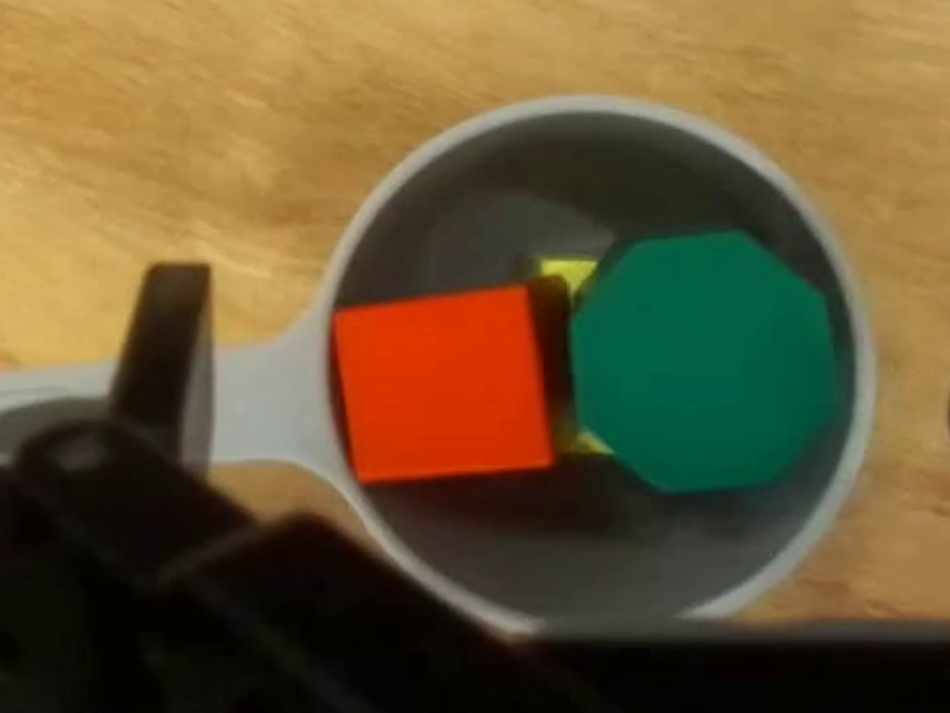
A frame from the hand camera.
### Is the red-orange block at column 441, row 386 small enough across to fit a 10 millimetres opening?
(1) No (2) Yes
(1)

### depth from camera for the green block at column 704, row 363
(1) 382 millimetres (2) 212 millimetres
(2)

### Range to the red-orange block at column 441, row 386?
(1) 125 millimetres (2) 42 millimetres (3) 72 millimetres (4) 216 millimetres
(4)

